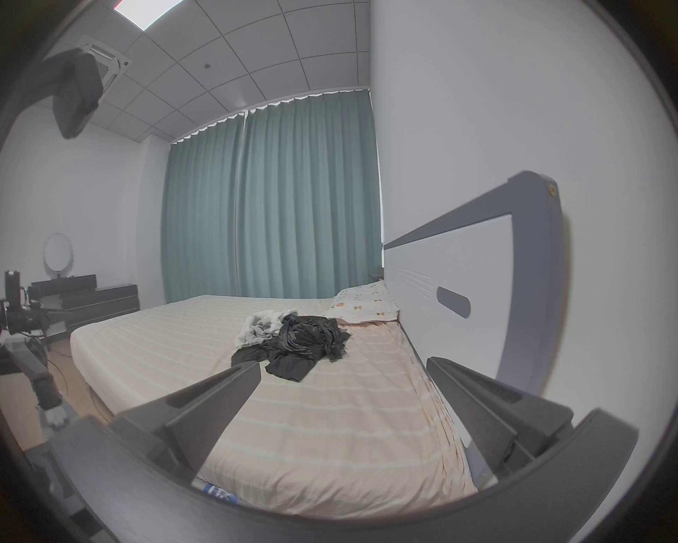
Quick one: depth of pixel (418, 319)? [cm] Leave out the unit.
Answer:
57.9
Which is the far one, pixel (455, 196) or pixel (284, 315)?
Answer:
pixel (284, 315)
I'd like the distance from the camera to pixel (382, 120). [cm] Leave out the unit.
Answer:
116.0
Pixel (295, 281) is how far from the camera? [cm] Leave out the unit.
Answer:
201.0
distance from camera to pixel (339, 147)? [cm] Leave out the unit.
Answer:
182.9
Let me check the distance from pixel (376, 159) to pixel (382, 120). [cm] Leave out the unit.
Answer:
64.9
